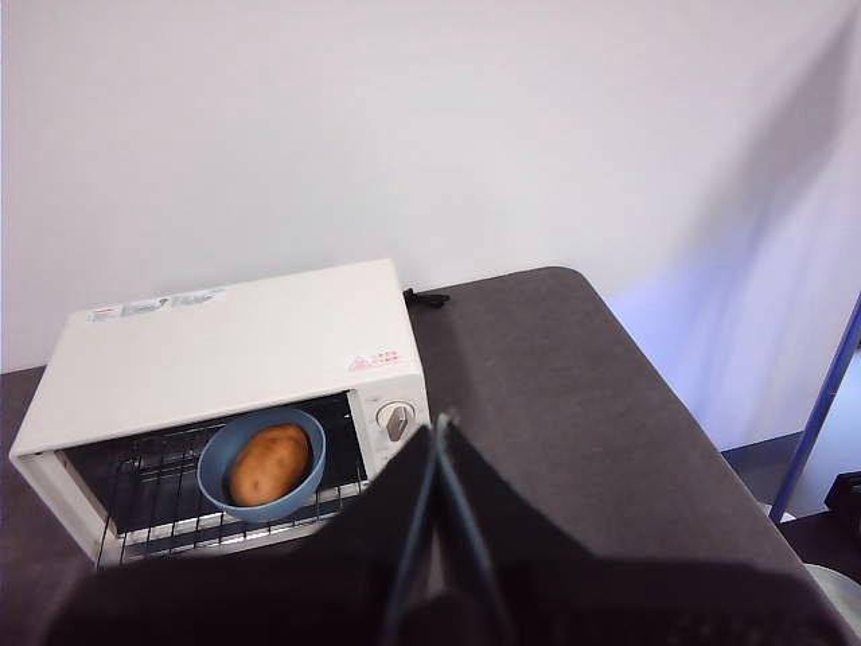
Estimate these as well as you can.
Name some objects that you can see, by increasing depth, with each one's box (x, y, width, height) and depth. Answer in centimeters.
1. white toaster oven: [11, 260, 418, 304], 52.3 cm
2. brown bread roll: [230, 424, 81, 82], 56.9 cm
3. blue bowl: [196, 406, 130, 116], 58.2 cm
4. black plastic object: [404, 288, 47, 20], 97.7 cm

